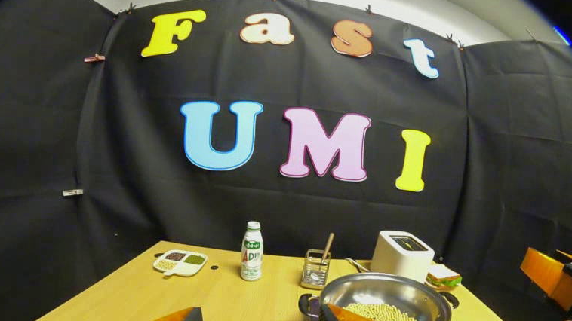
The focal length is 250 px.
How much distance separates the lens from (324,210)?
93.3 centimetres

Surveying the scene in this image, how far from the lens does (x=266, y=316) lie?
0.453m

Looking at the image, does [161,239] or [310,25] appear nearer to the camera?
[161,239]

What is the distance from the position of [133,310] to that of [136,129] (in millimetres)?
767

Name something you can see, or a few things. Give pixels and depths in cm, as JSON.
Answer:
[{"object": "divided dish", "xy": [180, 261], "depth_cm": 67.3}, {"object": "stick", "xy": [329, 243], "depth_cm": 71.4}, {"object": "small bottle", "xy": [252, 261], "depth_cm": 63.7}]

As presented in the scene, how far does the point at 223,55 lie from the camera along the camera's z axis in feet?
3.088

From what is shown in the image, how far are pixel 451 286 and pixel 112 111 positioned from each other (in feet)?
4.942

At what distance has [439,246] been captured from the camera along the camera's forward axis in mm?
946

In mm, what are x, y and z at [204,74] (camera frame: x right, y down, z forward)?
(-326, -423, 922)

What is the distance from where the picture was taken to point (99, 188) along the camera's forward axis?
0.806 m

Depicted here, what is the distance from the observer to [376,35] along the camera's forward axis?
3.490 ft

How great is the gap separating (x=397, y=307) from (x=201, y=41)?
1.288 metres

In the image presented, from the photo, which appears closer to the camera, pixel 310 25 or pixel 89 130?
pixel 89 130

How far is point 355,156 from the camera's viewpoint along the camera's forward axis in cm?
96.3

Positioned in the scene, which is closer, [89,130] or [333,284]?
[333,284]

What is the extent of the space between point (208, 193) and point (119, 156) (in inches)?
17.17

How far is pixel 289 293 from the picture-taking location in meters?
0.579

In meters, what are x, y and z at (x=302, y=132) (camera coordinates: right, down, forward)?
(0.065, -0.125, 0.951)
